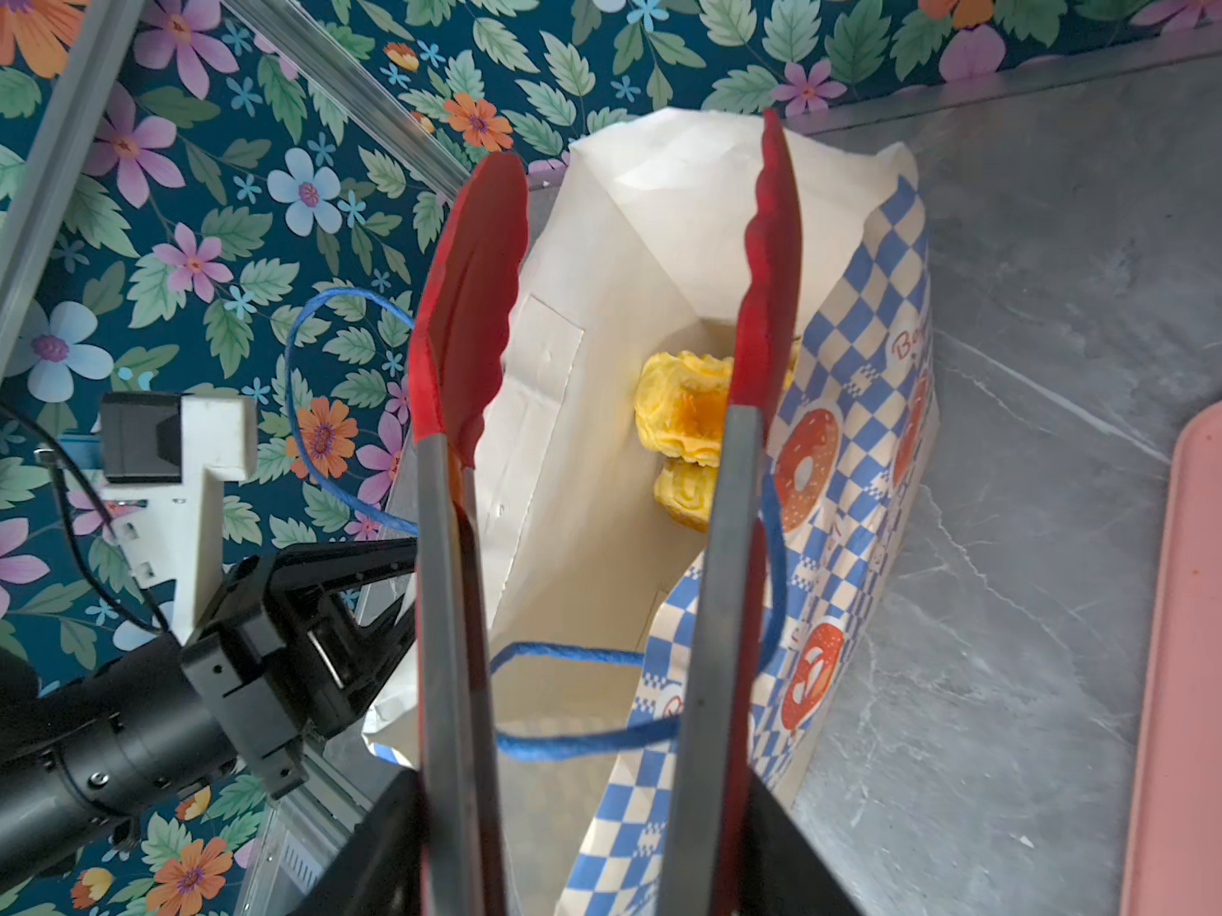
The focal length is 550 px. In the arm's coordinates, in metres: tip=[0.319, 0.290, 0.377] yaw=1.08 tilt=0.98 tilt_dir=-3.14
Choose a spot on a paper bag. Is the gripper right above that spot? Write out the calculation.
Paper bag: pixel (637, 273)
Where the gripper would land: (567, 793)
Offset right in the picture ≈ -0.052 m, after correcting for the viewing angle (in raw pixels, the point is right of the landing spot)
Offset up in the picture ≈ 0.220 m
Picture right, in the arm's axes = (cos(yaw), sin(yaw)) = (cos(1.08), sin(1.08)) = (0.471, 0.882)
Picture up, in the arm's axes = (-sin(yaw), cos(yaw)) = (-0.882, 0.471)
Move = offset right · picture right + offset up · picture up = -0.052 · (0.471, 0.882) + 0.220 · (-0.882, 0.471) = (-0.219, 0.058) m
New position = tip + move = (0.319, 0.290) + (-0.219, 0.058) = (0.100, 0.348) m
Distance to move = √((-0.219)² + 0.058²) = 0.227 m
Lined up (within 0.02 m)? 0.227 ≥ 0.02, so no
